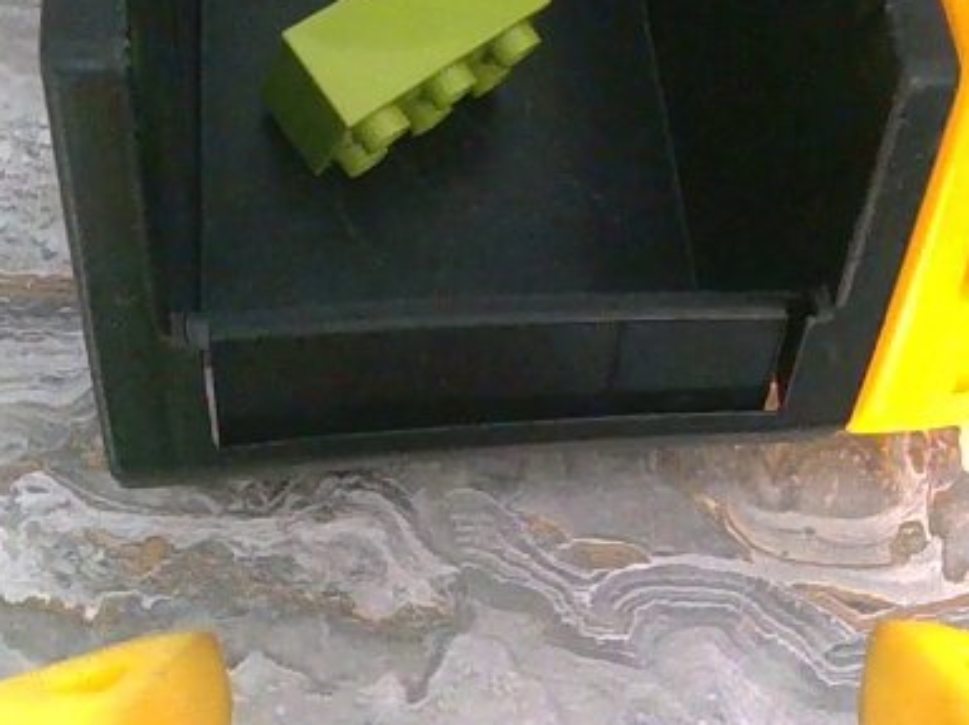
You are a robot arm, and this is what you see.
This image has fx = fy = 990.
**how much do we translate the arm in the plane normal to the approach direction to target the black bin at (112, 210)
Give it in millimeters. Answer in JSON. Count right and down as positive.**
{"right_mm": -52, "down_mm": -31}

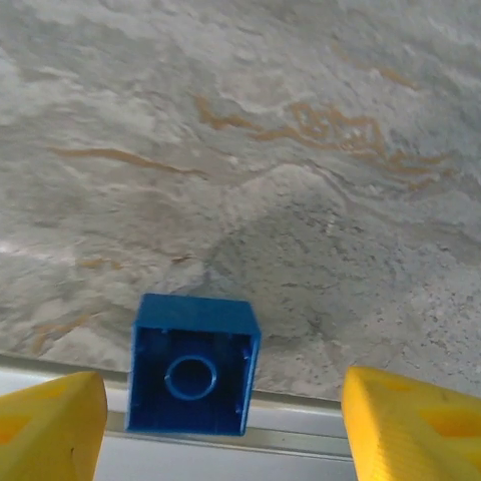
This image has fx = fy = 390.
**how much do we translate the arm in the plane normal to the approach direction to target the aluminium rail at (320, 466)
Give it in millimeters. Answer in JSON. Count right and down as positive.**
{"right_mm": 35, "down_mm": 61}

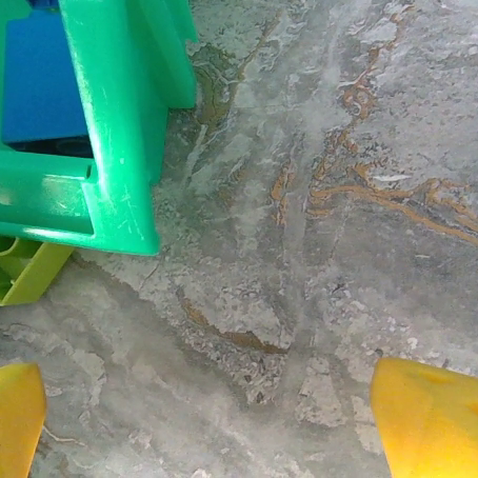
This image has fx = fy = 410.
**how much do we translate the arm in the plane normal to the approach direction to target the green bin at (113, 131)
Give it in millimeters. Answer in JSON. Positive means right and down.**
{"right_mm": -20, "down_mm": -53}

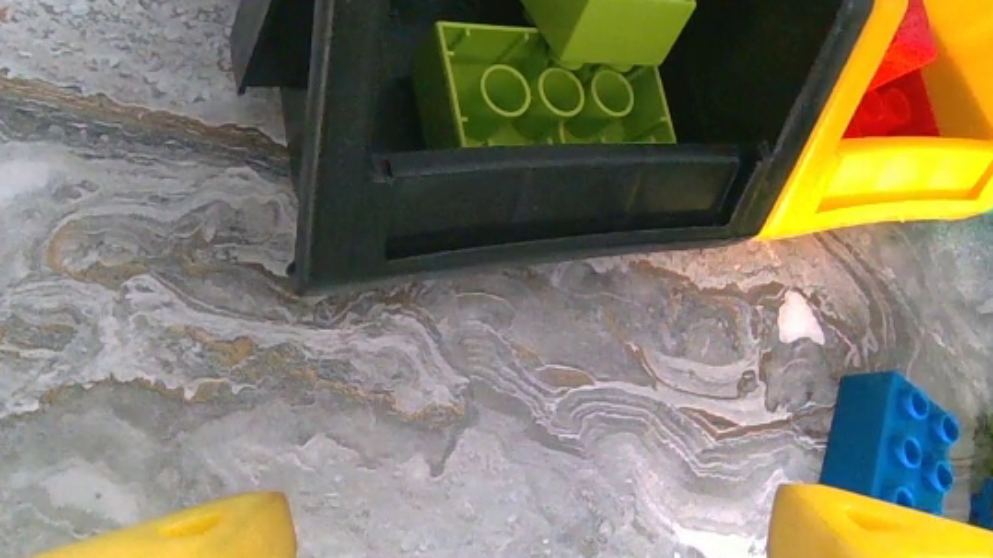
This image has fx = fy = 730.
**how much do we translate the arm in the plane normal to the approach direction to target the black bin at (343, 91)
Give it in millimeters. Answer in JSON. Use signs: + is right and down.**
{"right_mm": -28, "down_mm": -47}

